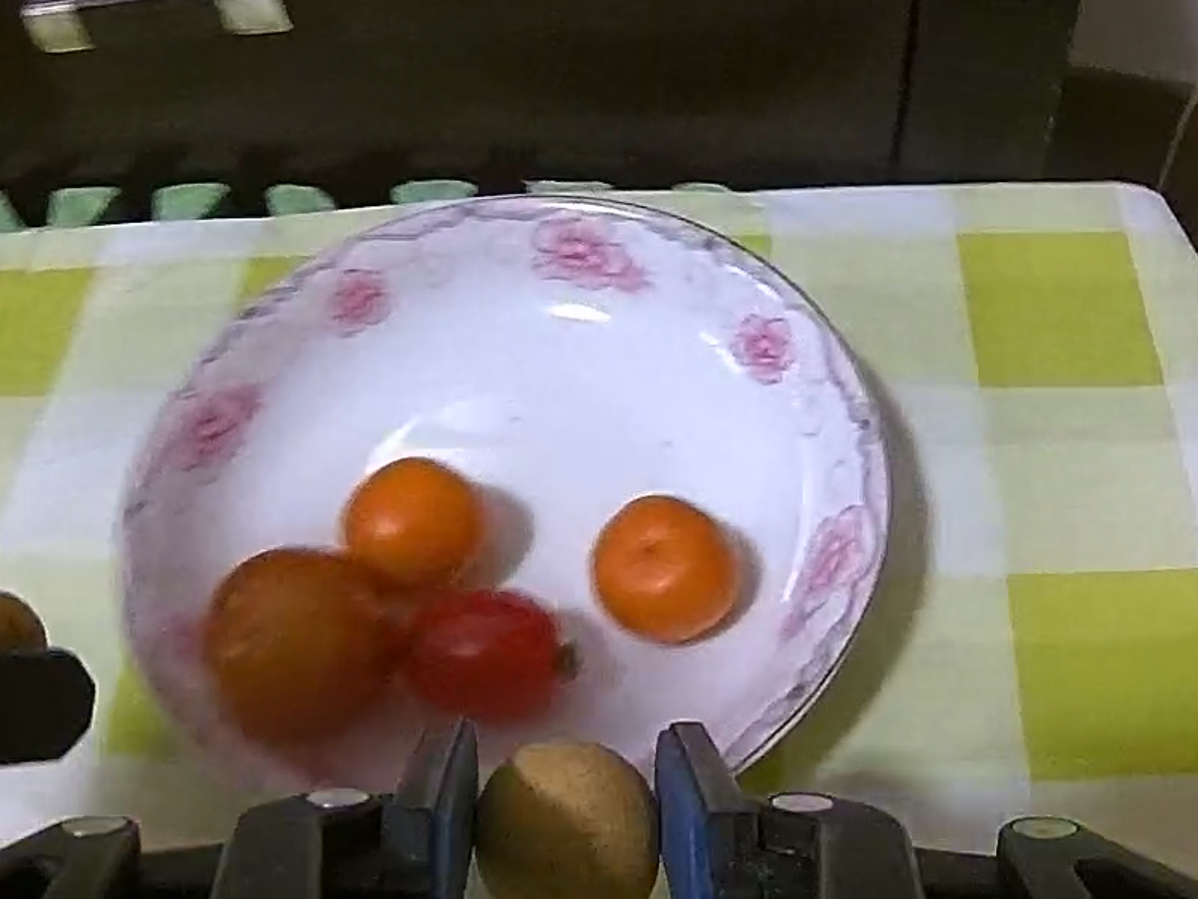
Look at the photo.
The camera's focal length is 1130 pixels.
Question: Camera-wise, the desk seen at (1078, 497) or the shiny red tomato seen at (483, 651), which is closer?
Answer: The nearer one is the shiny red tomato.

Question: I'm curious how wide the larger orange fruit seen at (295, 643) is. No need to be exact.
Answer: About 4 cm.

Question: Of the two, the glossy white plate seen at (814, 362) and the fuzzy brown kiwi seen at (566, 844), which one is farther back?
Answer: The glossy white plate is deeper.

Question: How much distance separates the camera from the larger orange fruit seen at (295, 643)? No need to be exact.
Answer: The larger orange fruit seen at (295, 643) sits about 22 cm away.

